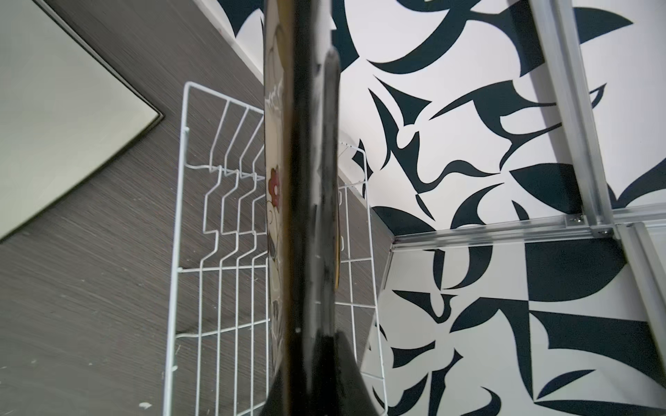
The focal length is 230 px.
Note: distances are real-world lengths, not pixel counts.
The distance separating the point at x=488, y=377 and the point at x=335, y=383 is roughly 529 millimeters.
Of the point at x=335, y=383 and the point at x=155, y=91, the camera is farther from the point at x=155, y=91.
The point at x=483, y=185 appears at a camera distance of 501 millimeters.
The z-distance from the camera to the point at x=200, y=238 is 355 millimeters.
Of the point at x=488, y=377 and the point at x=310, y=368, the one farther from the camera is the point at x=488, y=377.
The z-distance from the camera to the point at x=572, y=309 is 407 millimeters.
